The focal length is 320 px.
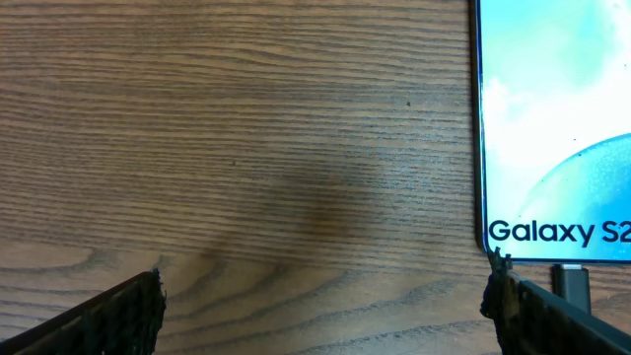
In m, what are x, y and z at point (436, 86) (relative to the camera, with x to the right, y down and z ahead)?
(0.057, -0.044, 0.153)

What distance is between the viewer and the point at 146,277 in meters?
0.082

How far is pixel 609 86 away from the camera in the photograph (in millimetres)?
140

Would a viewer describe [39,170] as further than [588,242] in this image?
Yes

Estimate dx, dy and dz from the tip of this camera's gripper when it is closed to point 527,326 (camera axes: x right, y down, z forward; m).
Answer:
(0.056, 0.005, -0.013)

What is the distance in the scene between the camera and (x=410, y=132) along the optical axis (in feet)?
0.504

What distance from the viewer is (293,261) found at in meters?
0.157

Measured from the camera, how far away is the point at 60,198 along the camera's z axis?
6.82 inches

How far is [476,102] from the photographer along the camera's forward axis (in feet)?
0.488

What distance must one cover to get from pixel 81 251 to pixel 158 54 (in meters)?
0.114

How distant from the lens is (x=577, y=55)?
142 mm

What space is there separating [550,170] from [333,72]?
10.9 cm

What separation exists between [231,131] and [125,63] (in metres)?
0.072

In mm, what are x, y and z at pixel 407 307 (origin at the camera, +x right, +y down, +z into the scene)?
(43, 60, 150)

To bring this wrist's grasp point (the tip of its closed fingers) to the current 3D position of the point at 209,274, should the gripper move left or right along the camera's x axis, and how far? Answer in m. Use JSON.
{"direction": "left", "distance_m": 0.053}

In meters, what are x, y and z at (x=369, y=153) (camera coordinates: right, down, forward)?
(0.025, -0.012, 0.155)

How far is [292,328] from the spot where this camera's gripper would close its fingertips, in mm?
73

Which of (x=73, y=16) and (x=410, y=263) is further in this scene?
(x=73, y=16)

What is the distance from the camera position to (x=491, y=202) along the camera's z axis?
5.67 inches

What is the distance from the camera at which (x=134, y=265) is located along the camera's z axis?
166mm

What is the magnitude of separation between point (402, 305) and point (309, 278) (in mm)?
46

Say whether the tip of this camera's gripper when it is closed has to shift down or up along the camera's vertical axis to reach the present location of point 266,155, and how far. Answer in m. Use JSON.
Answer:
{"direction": "up", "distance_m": 0.045}

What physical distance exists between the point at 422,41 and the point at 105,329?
0.533 feet

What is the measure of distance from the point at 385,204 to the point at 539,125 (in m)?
0.077

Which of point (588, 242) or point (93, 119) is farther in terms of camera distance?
point (93, 119)
